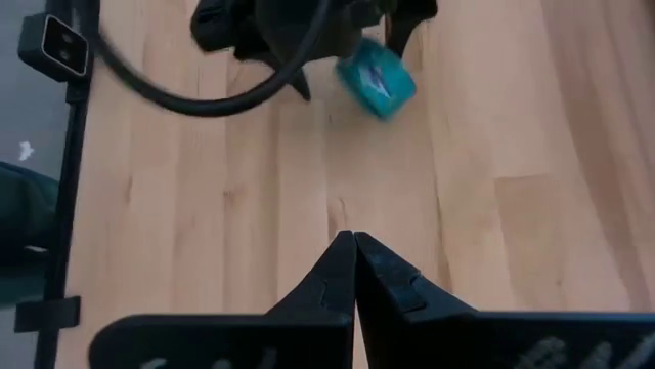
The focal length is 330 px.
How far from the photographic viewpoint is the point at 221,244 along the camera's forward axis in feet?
0.97

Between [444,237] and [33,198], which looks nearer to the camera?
[444,237]

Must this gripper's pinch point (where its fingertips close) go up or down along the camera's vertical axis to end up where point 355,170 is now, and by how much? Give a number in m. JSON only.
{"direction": "up", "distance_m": 0.032}

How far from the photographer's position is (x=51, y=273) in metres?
0.31

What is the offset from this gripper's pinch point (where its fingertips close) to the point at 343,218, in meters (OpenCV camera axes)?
(0.004, 0.009, 0.177)

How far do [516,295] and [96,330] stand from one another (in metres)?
0.35

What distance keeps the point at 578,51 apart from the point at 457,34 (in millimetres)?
103

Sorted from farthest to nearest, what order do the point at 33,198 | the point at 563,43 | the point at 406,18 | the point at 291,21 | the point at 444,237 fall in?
the point at 33,198
the point at 563,43
the point at 444,237
the point at 406,18
the point at 291,21

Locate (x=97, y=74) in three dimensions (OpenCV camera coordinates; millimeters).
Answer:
(-240, -118, 349)

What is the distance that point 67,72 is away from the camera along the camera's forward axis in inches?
12.67

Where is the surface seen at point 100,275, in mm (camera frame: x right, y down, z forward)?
(-206, 81, 304)

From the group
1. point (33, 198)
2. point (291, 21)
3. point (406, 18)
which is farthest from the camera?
point (33, 198)

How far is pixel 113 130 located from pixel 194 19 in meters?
0.18

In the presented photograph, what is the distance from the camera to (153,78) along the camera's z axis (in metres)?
0.34

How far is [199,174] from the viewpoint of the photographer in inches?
12.24

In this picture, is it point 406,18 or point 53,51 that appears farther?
point 53,51

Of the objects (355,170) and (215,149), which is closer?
(355,170)

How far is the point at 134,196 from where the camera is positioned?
31.5 cm

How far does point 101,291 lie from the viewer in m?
0.30

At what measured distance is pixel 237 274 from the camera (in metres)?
0.29

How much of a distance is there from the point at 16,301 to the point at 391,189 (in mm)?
358

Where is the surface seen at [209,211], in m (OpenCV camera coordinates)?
(-0.105, 0.023, 0.302)

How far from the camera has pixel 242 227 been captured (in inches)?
11.65

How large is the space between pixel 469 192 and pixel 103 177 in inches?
13.31

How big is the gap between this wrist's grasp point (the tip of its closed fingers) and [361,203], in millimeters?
179

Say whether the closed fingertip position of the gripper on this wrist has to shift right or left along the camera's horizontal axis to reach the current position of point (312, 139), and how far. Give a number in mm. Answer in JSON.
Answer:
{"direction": "left", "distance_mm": 22}

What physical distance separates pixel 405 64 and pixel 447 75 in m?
0.04
